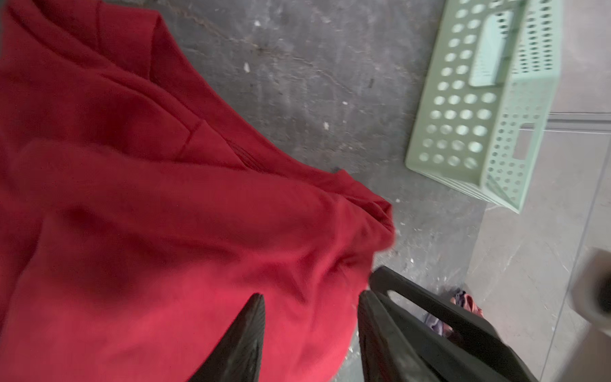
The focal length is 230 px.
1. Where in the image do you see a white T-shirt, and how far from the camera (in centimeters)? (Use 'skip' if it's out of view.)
skip
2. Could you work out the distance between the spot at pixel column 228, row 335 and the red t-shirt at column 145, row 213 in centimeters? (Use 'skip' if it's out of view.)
around 6.8 centimetres
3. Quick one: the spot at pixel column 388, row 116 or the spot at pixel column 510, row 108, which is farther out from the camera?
the spot at pixel column 510, row 108
